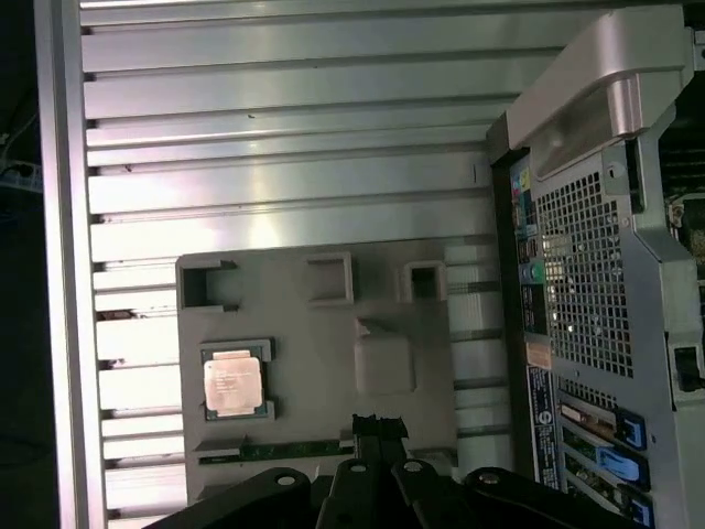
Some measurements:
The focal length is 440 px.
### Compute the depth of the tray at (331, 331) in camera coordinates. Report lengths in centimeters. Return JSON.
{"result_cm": 35.1}

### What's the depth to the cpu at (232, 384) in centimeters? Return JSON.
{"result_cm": 33.2}

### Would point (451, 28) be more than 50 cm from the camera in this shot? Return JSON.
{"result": false}

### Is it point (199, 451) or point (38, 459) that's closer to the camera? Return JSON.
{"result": "point (199, 451)"}

